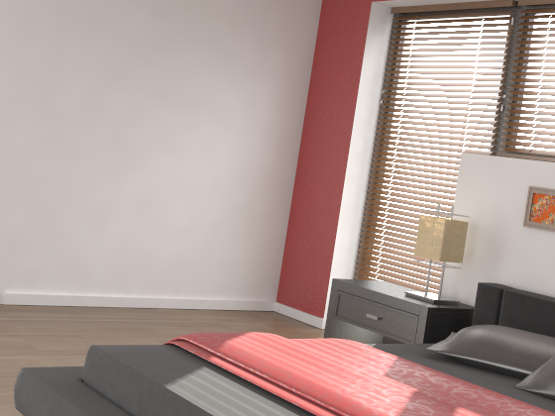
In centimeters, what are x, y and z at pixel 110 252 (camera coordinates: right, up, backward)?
(-99, -26, -521)

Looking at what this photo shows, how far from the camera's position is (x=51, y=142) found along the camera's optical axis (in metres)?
4.89

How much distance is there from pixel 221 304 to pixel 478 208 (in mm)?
1903

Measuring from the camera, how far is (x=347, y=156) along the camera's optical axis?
558 cm

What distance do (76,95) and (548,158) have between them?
2606mm

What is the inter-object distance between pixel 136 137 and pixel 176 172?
1.19 feet

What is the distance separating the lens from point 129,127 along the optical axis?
204 inches

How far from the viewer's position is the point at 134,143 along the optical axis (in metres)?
5.21

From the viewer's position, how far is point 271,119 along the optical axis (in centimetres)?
579

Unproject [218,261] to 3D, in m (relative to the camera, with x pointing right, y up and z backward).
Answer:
(-0.38, -0.34, -5.69)

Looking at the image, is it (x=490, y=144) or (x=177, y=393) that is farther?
(x=490, y=144)

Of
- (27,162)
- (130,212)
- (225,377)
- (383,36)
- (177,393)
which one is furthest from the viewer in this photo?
(383,36)

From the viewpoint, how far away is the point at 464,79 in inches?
201

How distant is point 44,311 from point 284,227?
1.81 metres

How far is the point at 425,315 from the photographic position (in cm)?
424

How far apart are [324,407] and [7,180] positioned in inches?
112

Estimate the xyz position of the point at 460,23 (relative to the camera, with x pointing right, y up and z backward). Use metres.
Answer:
(1.10, 1.11, -5.25)

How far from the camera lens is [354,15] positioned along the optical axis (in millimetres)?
5646

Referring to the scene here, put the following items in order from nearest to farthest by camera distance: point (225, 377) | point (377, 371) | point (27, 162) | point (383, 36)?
point (225, 377), point (377, 371), point (27, 162), point (383, 36)

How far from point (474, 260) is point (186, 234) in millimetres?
1836

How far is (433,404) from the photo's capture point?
2.63 m

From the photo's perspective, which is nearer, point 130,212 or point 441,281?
point 441,281
